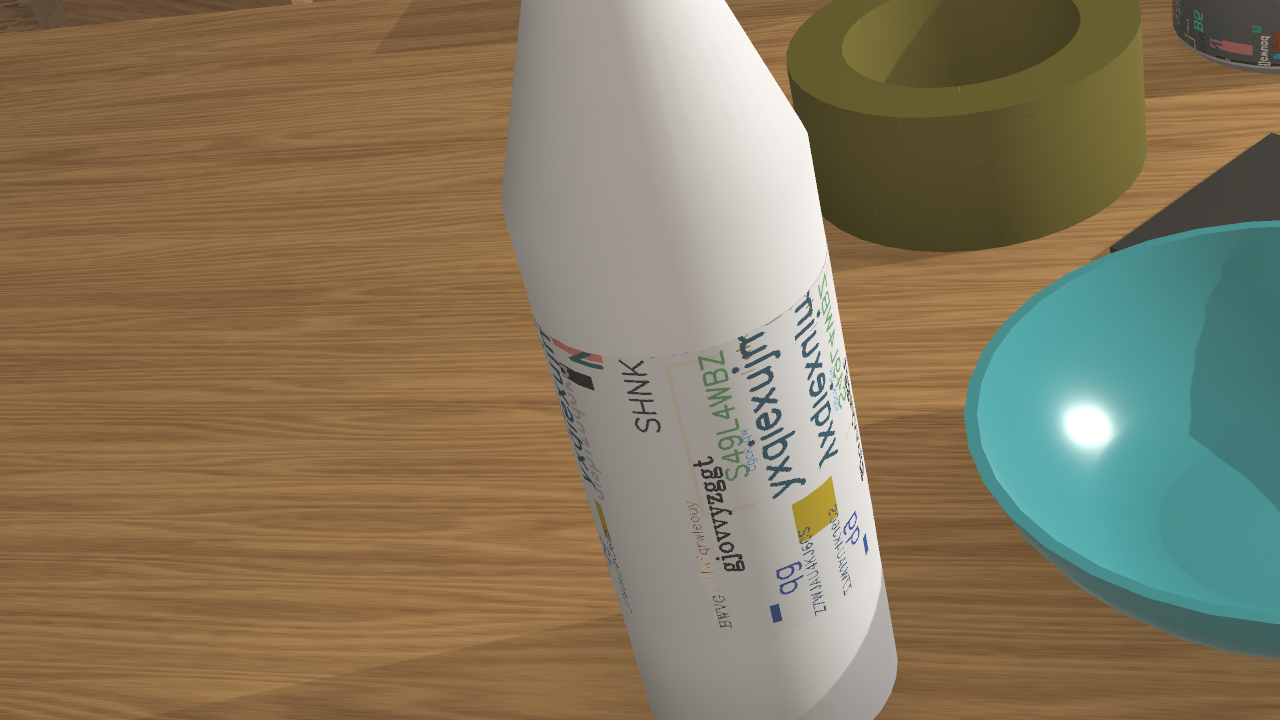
Pixel <751, 15> and pixel <1165, 444>: which is further from the camera?
A) pixel <1165, 444>
B) pixel <751, 15>
B
Next: pixel <780, 423> or pixel <1238, 550>, which is closer to the camera?
A) pixel <780, 423>
B) pixel <1238, 550>
A
Which of pixel <1152, 282> and pixel <718, 656> is at the greater distance from the camera?
A) pixel <1152, 282>
B) pixel <718, 656>
A
Please tell me the depth of pixel <594, 345> as seen from the camera.
A) 11cm
B) 52cm
C) 31cm
D) 19cm
C
